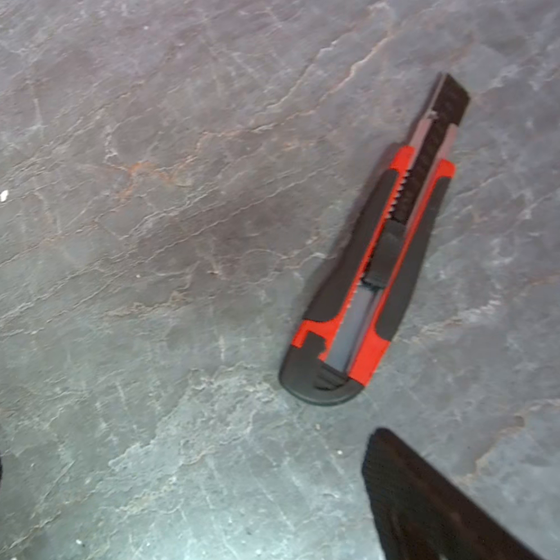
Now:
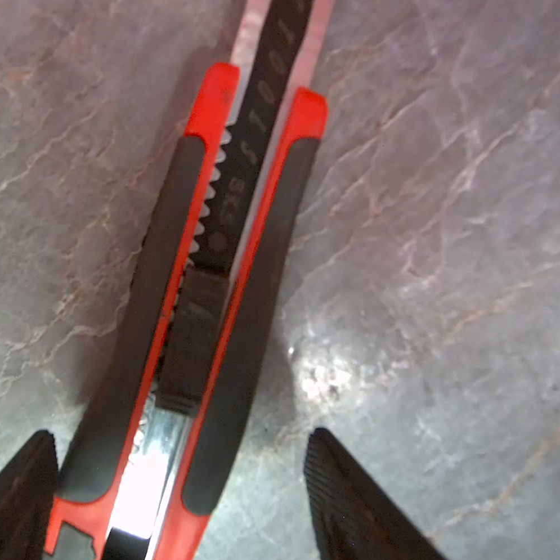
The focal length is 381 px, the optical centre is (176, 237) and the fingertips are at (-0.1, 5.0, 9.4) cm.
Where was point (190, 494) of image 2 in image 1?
[381, 326]
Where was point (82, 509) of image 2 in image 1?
[320, 324]
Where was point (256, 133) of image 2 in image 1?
[420, 174]
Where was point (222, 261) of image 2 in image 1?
[403, 220]
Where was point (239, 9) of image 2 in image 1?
[412, 130]
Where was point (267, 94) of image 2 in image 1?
[425, 161]
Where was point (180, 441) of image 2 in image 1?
[372, 305]
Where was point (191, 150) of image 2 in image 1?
[392, 174]
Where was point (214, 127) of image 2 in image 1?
[402, 168]
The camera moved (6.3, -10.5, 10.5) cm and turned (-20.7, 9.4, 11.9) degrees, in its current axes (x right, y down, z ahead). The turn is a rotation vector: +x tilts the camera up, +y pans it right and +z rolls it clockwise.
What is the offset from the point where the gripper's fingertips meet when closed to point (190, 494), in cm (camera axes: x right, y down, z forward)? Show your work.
Same point in image 1: (381, 326)
Lens distortion: small
Without the rotation = (381, 326) rotated by (20.7, -9.4, -11.9) degrees = (305, 151)
Parallax in y = 151 - 494 = -343 px
Pixels from centre = 151 - 237 = -86 px
Depth = (focal length · move down - pixels from centre · move ahead) / parallax = (381 · (-10.5) - (-86) · 10.5) / (-343) = (-4000.5 - (-903)) / (-343) = -3097.5 / (-343) = 9.0 cm
Right of the camera ≈ 0.3 cm
Down from the camera ≈ 5.7 cm
From the fingertips = (right, down, depth) - fingertips = (0.3, 5.7, 9.0) - (-0.1, 5.0, 9.4) = (0.4, 0.7, -0.4) cm
Between the fingers? yes
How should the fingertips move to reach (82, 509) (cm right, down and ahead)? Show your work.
Same point in image 1: (320, 324)
Lens distortion: small
Without the rotation = (320, 324) rotated by (20.7, -9.4, -11.9) degrees = (252, 161)
Parallax in y = 161 - 509 = -348 px
Pixels from centre = 161 - 237 = -76 px
Depth = (focal length · move down - pixels from centre · move ahead) / parallax = (381 · (-10.5) - (-76) · 10.5) / (-348) = (-4000.5 - (-798)) / (-348) = -3202.5 / (-348) = 9.2 cm
Right of the camera ≈ -2.3 cm
Down from the camera ≈ 6.2 cm
From the fingertips = (right, down, depth) - fingertips = (-2.3, 6.2, 9.2) - (-0.1, 5.0, 9.4) = (-2.2, 1.2, -0.2) cm
Between the fingers? maybe
